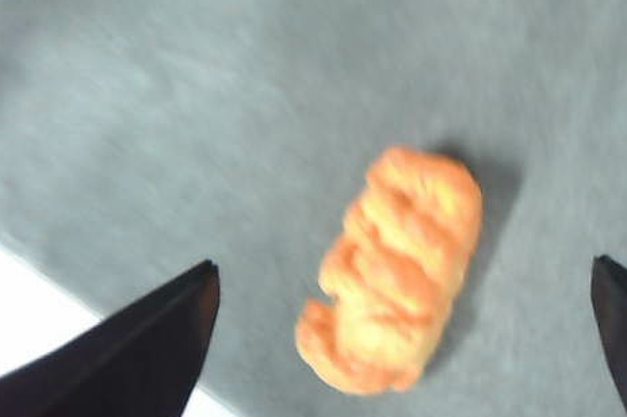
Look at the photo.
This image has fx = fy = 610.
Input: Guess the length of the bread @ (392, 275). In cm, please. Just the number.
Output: 10.7
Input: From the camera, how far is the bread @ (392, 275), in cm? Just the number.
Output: 25.4
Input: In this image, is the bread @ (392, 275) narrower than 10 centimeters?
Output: yes
